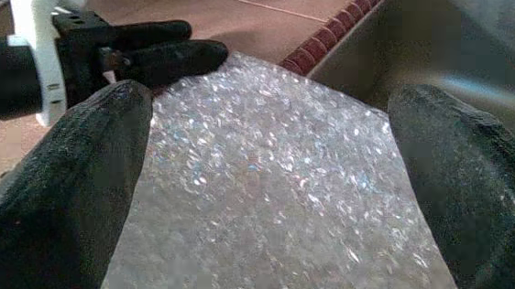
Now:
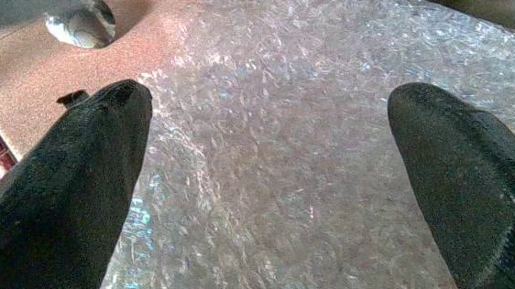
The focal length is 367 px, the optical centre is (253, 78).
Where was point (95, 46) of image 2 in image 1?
hidden
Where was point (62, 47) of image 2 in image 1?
hidden
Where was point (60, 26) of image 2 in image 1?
hidden
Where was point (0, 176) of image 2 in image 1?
out of view
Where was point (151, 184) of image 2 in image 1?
hidden
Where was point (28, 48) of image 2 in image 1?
out of view
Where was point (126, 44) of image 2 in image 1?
hidden
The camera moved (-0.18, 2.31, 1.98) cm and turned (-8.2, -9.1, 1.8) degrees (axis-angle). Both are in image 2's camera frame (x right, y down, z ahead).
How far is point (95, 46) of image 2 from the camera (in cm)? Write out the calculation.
In image 1: hidden, so can't triangulate
Depth ~ 24.7 cm
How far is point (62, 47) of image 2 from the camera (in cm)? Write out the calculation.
In image 1: hidden, so can't triangulate
Depth ~ 26.1 cm
